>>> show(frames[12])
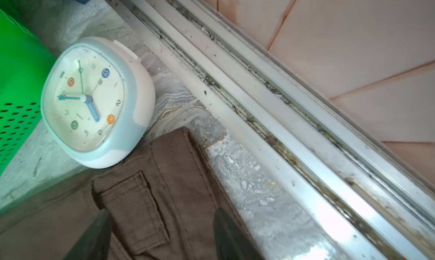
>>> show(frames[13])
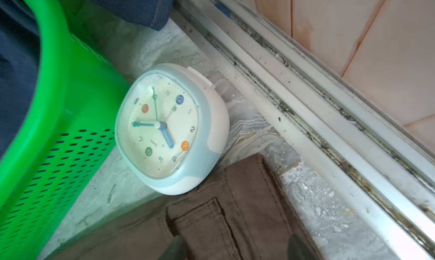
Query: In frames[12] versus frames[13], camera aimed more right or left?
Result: Right.
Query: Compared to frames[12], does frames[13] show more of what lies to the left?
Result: Yes.
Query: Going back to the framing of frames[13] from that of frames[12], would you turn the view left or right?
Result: Left.
